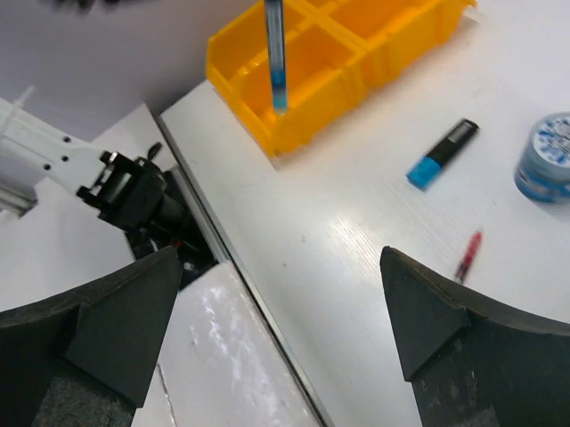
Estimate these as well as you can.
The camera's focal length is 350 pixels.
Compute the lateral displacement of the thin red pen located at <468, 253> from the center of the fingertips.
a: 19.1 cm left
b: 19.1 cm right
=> b
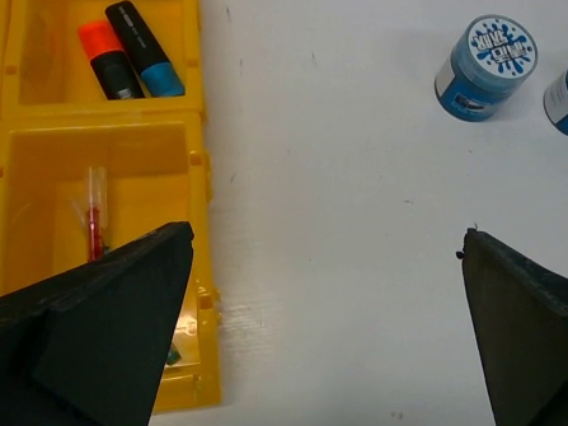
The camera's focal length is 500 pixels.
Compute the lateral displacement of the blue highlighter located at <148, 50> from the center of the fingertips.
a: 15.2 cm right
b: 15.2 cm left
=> b
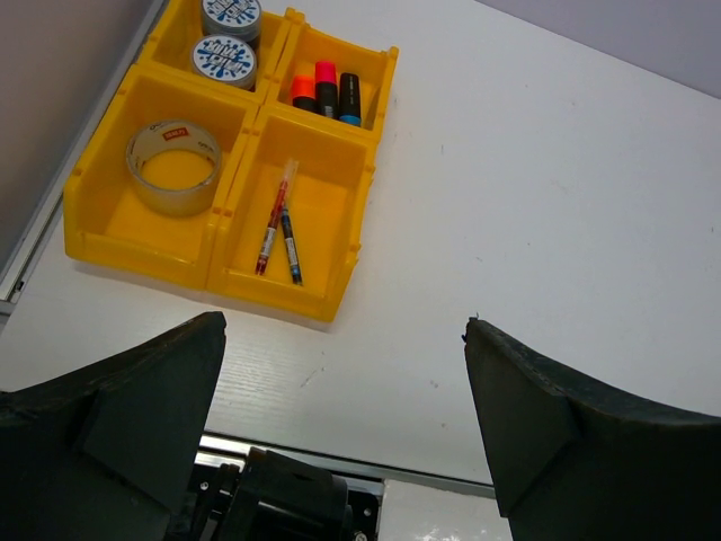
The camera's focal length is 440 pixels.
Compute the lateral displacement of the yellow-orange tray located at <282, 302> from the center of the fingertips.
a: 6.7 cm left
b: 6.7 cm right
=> a
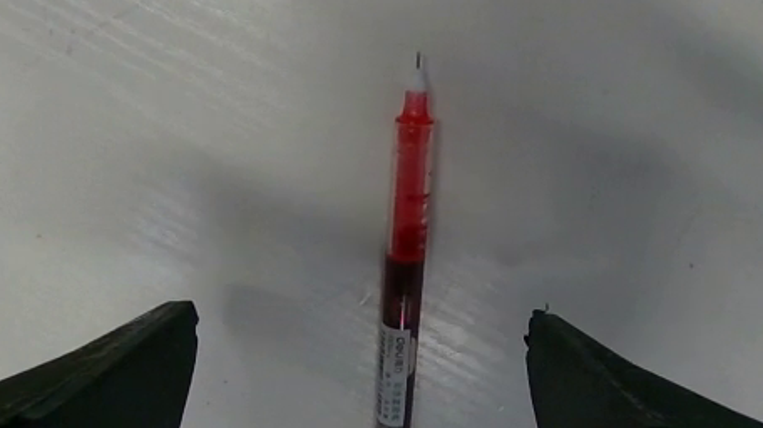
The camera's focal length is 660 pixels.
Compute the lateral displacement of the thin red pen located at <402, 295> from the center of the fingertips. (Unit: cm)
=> 1.1 cm right
